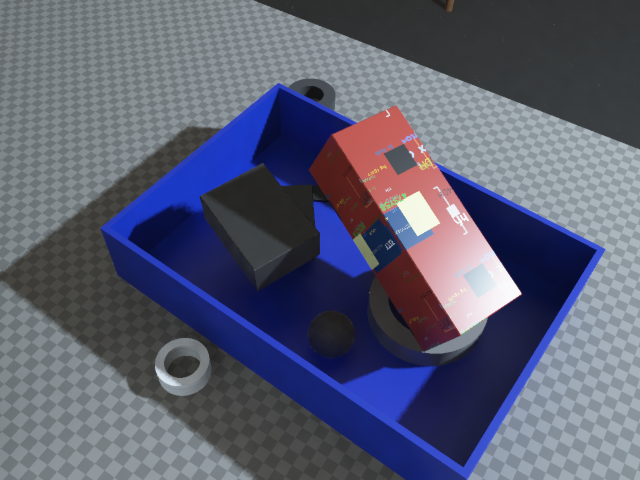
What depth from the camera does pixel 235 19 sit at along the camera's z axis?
3.124 ft

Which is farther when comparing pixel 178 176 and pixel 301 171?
pixel 301 171

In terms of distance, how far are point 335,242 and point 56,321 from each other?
0.283 meters

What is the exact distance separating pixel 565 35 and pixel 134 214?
7.176 feet

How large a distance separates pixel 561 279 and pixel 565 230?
6.3 centimetres

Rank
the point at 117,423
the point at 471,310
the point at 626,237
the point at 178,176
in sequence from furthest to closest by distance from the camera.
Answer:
the point at 626,237, the point at 178,176, the point at 117,423, the point at 471,310

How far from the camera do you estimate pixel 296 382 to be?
0.572 meters

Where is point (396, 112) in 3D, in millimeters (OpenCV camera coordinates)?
(67, -111, 595)

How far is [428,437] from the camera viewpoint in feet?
1.912

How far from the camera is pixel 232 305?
0.660 m

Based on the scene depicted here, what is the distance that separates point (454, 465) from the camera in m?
0.496

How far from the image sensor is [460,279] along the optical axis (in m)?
0.557

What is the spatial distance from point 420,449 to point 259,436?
0.149 metres

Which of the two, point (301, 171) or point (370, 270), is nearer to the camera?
point (370, 270)

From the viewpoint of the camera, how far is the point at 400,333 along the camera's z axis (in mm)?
617

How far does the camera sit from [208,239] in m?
0.709

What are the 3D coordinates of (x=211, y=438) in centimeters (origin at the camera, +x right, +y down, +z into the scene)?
(-9.2, 16.9, 58.2)
